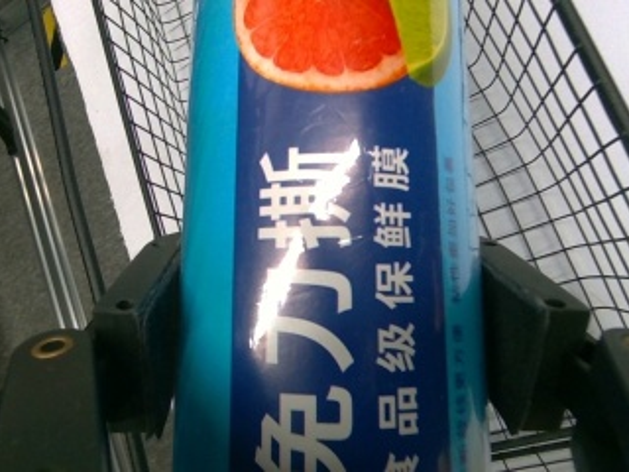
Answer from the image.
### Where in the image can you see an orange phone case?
not in the image

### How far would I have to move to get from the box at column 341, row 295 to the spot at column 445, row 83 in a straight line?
about 4.1 cm

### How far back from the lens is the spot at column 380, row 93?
about 7.1 cm

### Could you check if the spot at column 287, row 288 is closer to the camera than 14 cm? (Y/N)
Y

